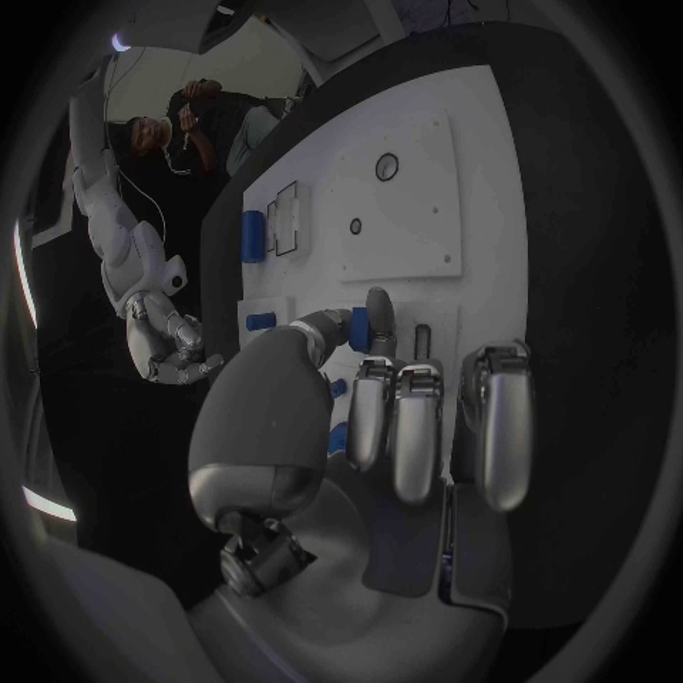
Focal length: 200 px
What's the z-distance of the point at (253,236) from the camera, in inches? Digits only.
9.4

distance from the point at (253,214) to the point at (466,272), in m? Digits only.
0.264

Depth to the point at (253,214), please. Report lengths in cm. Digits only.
23.3

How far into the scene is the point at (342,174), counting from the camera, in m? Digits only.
0.164

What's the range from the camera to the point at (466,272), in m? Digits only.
0.122

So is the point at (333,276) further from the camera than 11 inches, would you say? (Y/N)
N

